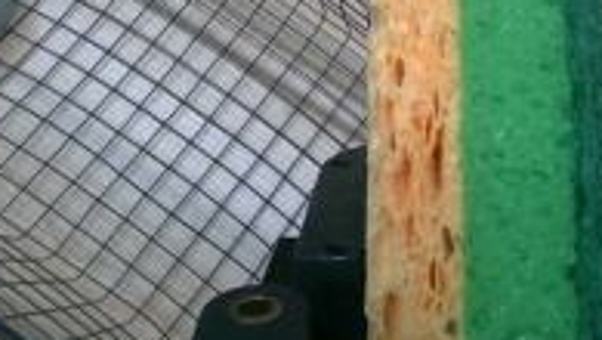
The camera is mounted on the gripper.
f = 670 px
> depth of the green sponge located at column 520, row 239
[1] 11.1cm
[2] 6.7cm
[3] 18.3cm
[2]
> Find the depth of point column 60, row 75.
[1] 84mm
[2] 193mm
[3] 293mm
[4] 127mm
[3]
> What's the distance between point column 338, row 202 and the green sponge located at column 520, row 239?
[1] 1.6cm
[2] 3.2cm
[2]
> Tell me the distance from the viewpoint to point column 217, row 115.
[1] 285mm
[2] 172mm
[1]
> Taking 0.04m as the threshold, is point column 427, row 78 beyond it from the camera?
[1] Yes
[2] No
[1]
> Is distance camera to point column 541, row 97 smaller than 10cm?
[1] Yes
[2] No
[1]
